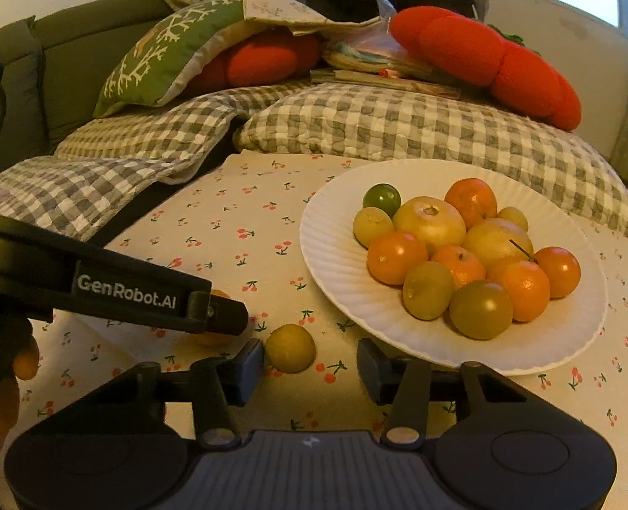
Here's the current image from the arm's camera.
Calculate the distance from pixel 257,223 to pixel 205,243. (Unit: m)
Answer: 0.048 metres.
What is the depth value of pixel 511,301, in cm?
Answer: 12.6 centimetres.
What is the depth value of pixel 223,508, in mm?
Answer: 35 millimetres.
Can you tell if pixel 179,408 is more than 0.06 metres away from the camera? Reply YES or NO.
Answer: YES.
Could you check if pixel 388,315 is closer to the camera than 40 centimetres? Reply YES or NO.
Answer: YES.
